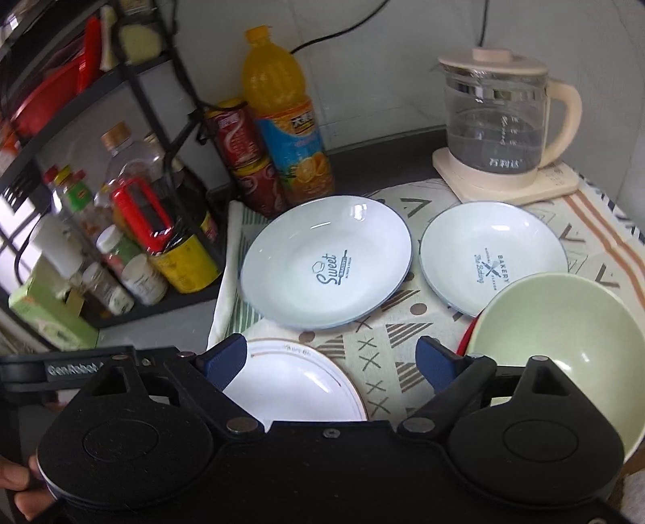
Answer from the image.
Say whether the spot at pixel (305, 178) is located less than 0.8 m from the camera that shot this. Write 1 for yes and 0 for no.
1

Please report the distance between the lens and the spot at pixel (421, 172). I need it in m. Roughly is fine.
From the viewpoint of this photo, the spot at pixel (421, 172) is 0.43 m away.

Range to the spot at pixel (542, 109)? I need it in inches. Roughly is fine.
The spot at pixel (542, 109) has a depth from the camera of 10 in.

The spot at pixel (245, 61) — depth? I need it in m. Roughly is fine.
The spot at pixel (245, 61) has a depth from the camera of 0.29 m.

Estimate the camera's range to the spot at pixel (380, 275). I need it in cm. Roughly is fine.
The camera is separated from the spot at pixel (380, 275) by 33 cm.

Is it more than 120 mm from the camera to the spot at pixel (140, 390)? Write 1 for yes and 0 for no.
0

